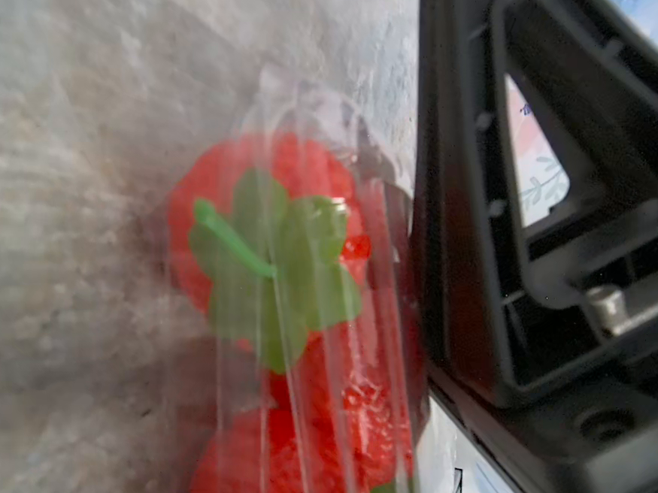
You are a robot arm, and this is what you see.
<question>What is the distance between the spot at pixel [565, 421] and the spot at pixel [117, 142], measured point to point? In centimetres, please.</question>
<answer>9.1</answer>
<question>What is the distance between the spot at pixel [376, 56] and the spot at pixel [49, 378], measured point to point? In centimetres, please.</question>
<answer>21.2</answer>
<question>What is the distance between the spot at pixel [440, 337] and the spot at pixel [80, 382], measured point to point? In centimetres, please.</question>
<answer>7.7</answer>
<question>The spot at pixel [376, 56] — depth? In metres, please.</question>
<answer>0.250</answer>
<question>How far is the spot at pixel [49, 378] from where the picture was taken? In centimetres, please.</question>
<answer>7.5</answer>
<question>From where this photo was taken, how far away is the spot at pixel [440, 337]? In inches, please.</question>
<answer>4.6</answer>
